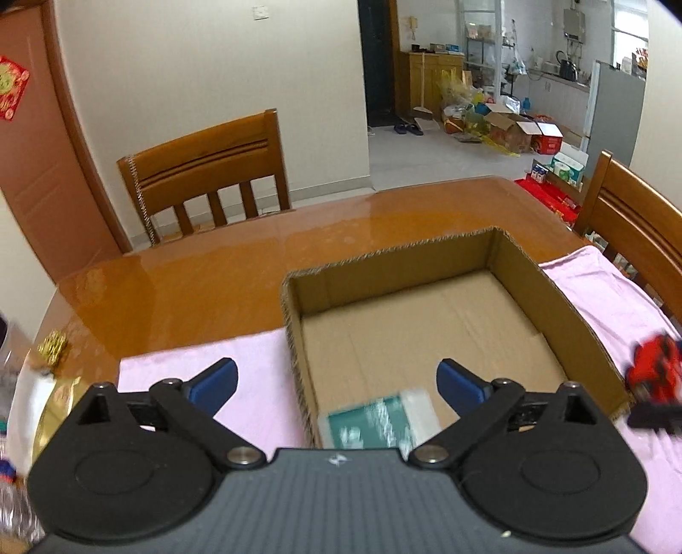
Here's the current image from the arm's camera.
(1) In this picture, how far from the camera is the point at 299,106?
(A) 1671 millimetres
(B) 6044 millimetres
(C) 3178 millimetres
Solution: (A)
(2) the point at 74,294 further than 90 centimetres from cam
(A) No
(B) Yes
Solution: (A)
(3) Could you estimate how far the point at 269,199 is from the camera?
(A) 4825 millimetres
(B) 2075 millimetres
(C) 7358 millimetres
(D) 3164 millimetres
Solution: (B)
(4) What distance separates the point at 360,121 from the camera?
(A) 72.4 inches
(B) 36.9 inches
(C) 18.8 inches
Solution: (A)
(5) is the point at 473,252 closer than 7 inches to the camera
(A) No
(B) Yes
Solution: (A)
